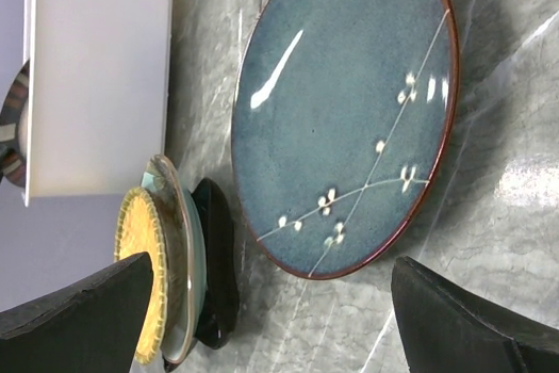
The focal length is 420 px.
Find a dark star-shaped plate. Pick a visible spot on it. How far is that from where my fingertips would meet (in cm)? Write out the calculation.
Where the fingertips would meet: pixel (268, 263), depth ≈ 14.9 cm
Dark star-shaped plate: pixel (217, 268), depth ≈ 37.6 cm
Forward = object depth - fingertip depth = 37.6 - 14.9 = 22.7 cm
Right of the fingertips ≈ -5.4 cm
Down from the fingertips ≈ 3.2 cm
Distance = sqrt(forward^2 + right^2 + down^2) = sqrt(22.7^2 + (-5.4)^2 + 3.2^2) = 23.6 cm
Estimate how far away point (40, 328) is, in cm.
8.3
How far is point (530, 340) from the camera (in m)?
0.07
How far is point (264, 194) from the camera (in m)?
0.33
